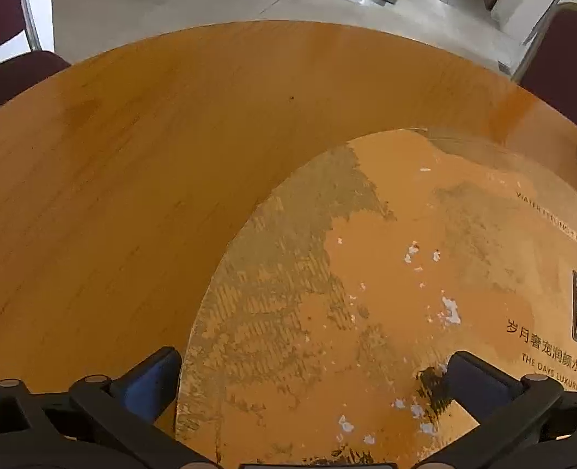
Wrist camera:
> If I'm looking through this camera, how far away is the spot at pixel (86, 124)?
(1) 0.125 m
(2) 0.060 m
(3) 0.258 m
3
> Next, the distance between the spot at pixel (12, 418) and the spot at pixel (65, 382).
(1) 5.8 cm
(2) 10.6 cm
2
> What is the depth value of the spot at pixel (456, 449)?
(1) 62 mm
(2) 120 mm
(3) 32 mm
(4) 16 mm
1
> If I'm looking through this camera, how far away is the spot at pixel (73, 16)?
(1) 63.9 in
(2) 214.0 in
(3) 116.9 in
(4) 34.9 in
1
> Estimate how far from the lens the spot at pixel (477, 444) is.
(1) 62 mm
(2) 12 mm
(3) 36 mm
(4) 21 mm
1
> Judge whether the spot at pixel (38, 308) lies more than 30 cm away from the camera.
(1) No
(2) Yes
1
